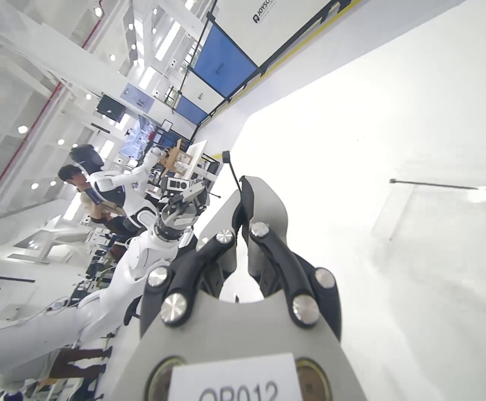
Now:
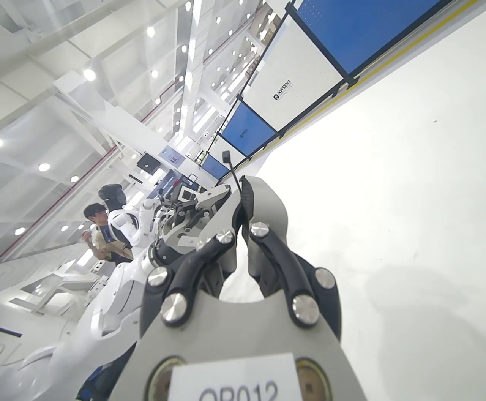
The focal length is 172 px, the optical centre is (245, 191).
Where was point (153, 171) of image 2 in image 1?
[119, 117]
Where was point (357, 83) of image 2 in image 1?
[349, 5]
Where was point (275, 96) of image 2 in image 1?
[255, 18]
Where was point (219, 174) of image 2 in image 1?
[196, 119]
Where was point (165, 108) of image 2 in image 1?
[112, 24]
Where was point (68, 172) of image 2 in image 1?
[12, 122]
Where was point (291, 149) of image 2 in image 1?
[266, 123]
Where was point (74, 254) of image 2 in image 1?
[57, 211]
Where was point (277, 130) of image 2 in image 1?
[258, 65]
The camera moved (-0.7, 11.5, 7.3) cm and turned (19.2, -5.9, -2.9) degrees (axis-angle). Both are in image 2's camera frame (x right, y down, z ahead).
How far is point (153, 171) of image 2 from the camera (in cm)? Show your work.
Same point in image 1: (119, 117)
Lens distortion: small
Corrected for the turn = (119, 117) rotated by (-19.2, 5.9, 2.9) degrees = (155, 176)
Disparity in y = 176 - 171 = 5 px, too small to triangulate
Depth by eye ≈ 517.2 cm
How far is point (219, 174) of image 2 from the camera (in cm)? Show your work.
Same point in image 1: (196, 119)
Lens distortion: small
Corrected for the turn = (196, 119) rotated by (-19.2, 5.9, 2.9) degrees = (220, 180)
Disparity in y = 180 - 174 = 6 px, too small to triangulate
Depth by eye ≈ 556.6 cm
